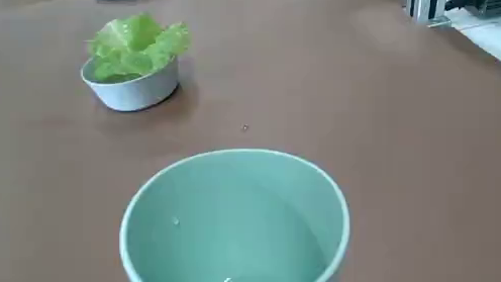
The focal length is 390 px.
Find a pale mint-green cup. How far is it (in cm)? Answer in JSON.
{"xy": [235, 236], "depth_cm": 16.2}
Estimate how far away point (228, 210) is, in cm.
15.6
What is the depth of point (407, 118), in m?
0.399
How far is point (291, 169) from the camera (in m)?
0.141
